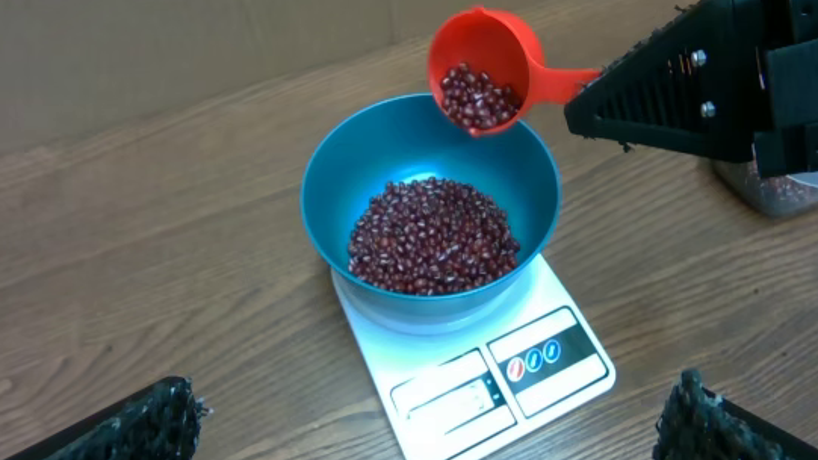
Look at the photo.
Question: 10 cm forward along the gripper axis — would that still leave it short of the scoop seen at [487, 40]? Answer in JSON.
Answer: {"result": true}

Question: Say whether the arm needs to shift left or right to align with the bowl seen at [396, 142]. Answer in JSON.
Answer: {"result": "left"}

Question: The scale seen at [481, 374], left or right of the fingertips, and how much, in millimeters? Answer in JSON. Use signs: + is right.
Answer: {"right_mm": 30}

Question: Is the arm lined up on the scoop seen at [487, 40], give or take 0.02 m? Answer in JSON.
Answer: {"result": false}

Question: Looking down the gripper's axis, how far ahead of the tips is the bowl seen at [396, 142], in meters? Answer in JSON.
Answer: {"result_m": 0.30}

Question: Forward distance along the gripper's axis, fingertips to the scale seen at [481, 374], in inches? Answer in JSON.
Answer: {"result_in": 7}

